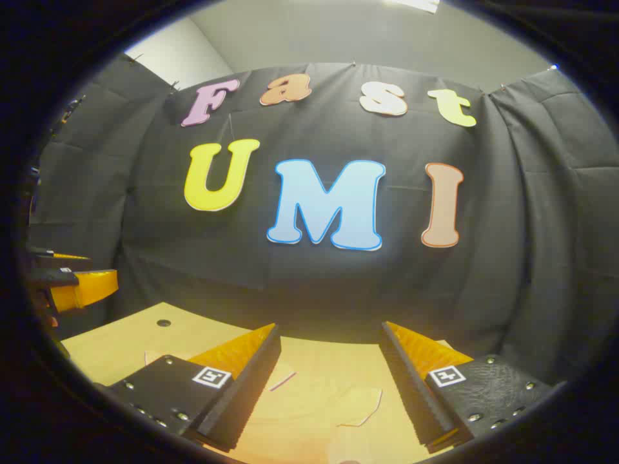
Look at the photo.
please estimate depth for pixel (184, 164)
Answer in centimetres. Answer in JSON. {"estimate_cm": 68.9}
please estimate depth for pixel (381, 212)
Answer in centimetres. Answer in JSON. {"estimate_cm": 58.8}
please estimate depth for pixel (318, 113)
Answer in centimetres. Answer in JSON. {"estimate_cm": 68.0}
please estimate depth for pixel (225, 270)
Answer in centimetres. Answer in JSON. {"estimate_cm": 64.2}
please estimate depth for pixel (245, 229)
Answer in centimetres. Answer in JSON. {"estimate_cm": 65.6}
please estimate depth for pixel (457, 339)
Answer in centimetres. Answer in JSON. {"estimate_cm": 50.6}
Guess how far pixel (396, 90) is from the lens. Answer in centimetres. Answer in JSON. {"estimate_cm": 64.6}
